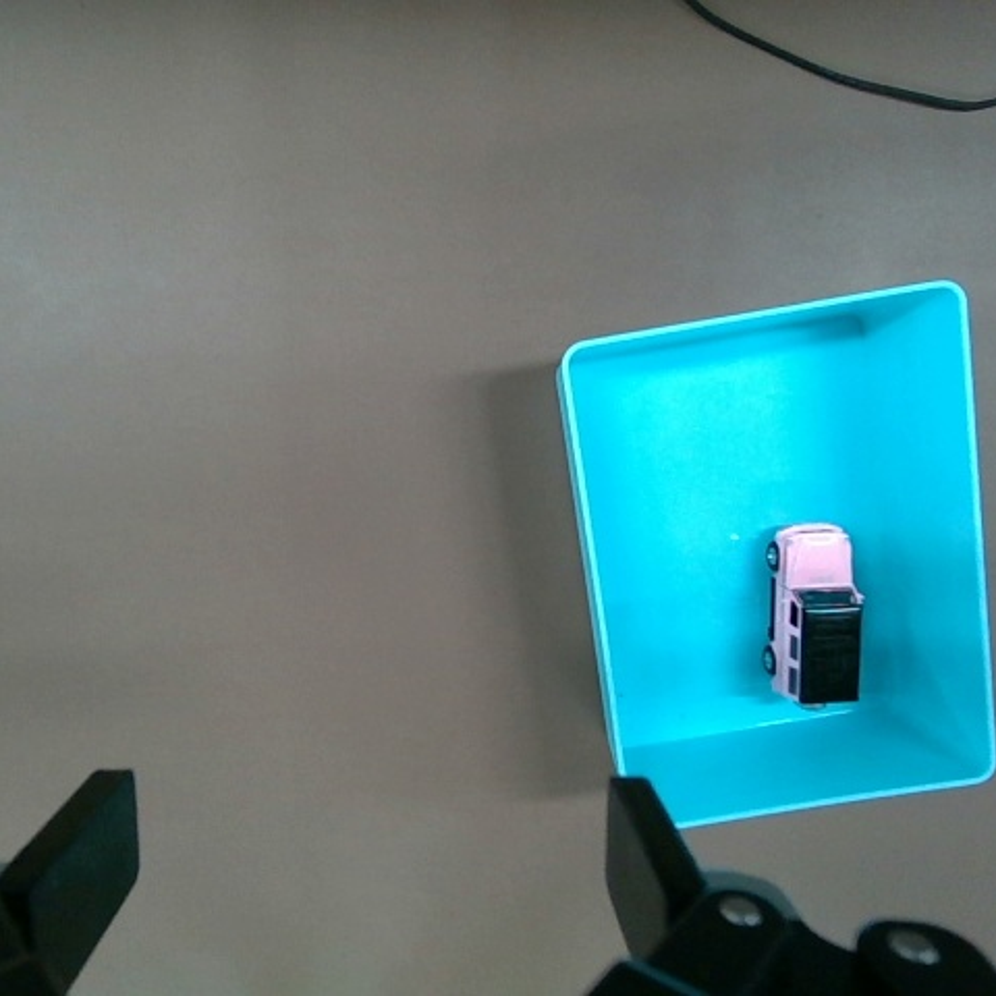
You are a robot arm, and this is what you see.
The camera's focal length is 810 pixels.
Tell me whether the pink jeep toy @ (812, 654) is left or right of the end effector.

right

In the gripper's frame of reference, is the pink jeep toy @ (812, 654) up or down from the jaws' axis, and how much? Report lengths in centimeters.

down: 8.2 centimeters

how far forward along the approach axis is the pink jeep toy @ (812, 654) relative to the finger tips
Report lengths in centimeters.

around 35.0 centimeters

